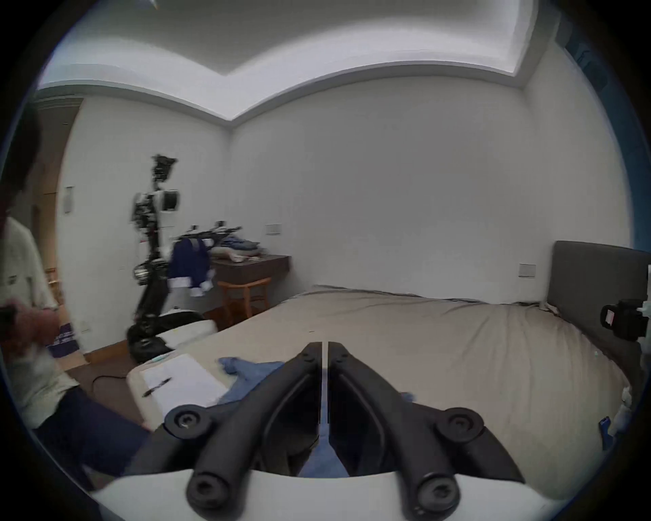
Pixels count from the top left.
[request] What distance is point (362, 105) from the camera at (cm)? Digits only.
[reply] 126.6
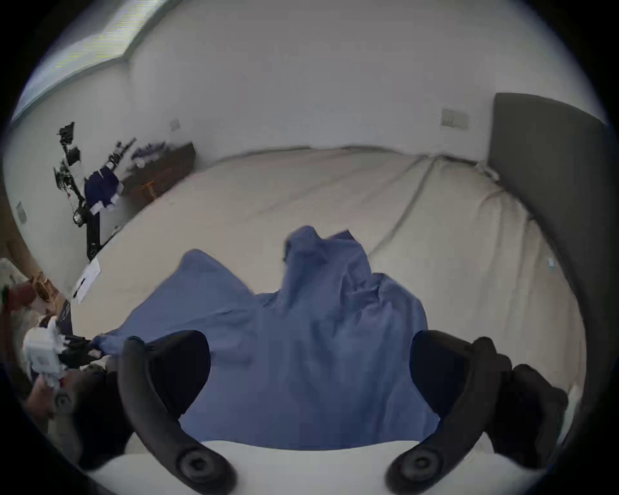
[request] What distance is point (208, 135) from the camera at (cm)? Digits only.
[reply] 121.2
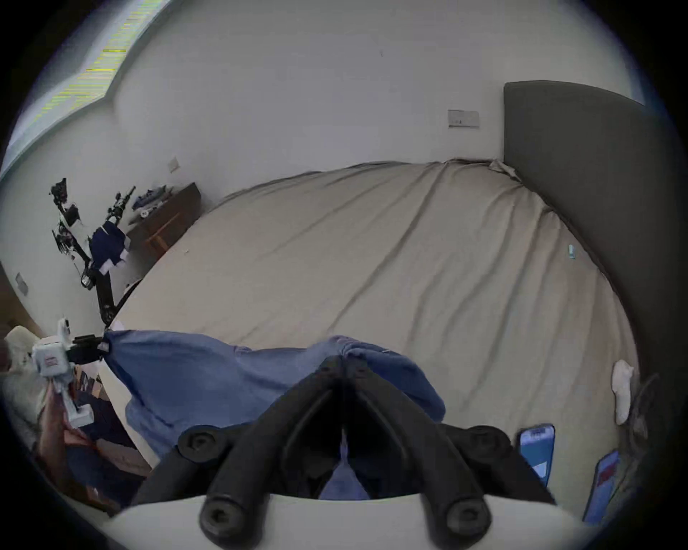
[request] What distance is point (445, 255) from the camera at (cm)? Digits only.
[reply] 43.8
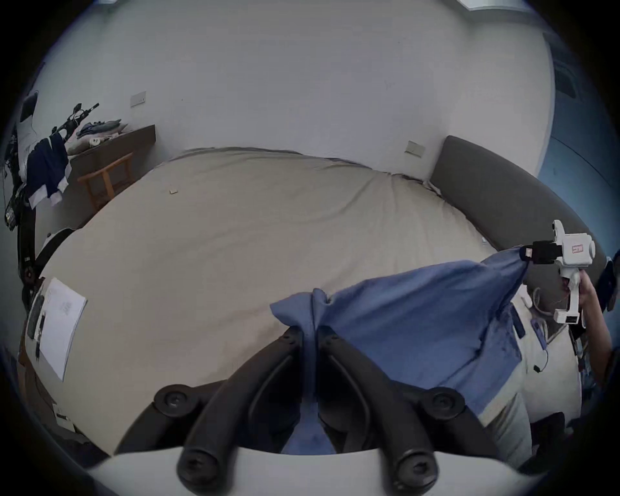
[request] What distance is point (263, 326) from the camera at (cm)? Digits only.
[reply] 27.2
